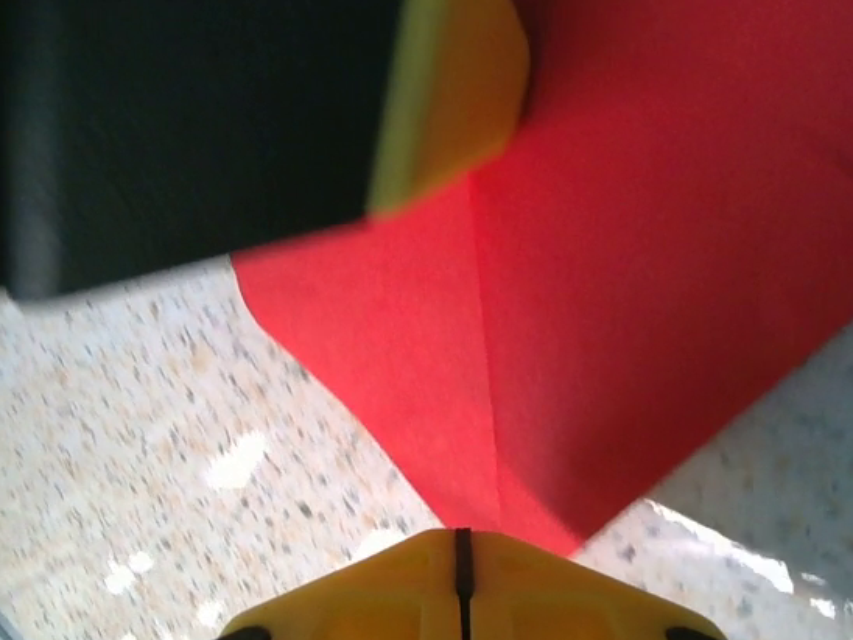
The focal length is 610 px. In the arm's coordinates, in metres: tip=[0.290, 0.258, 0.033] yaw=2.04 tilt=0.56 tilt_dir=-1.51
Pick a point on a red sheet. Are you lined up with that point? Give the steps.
Red sheet: pixel (726, 170)
Spot straight below the gripper: (533, 491)
Offset right in the image: about 0.028 m
Offset up in the image: about 0.058 m
Image right, in the arm's axes = (cos(yaw), sin(yaw)) = (cos(2.04), sin(2.04)) = (-0.452, 0.892)
Image up, in the arm's axes = (-sin(yaw), cos(yaw)) = (-0.892, -0.452)
Move = offset right * image right + offset up * image up = 0.028 * (-0.452, 0.892) + 0.058 * (-0.892, -0.452) = (-0.064, -0.001) m
Target = tip + move = (0.290, 0.258) + (-0.064, -0.001) = (0.226, 0.257) m
Distance to move = sqrt((-0.064)^2 + (-0.001)^2) = 0.064 m
Lined up (within 0.02 m)? 0.064 >= 0.02, so no
